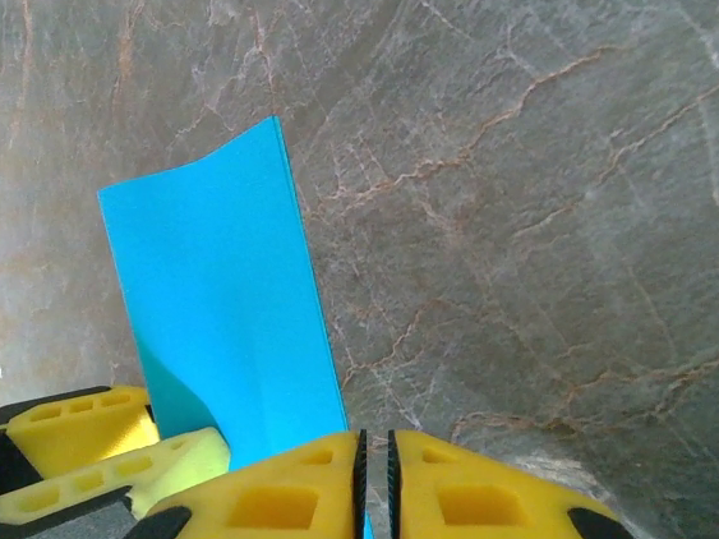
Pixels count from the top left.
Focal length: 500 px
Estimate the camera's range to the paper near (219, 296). 16.3 cm
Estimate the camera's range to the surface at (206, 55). 15.1 cm
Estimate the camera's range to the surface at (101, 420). 19.0 cm
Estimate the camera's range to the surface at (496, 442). 10.3 cm
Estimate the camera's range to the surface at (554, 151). 8.4 cm
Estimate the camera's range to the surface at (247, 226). 14.9 cm
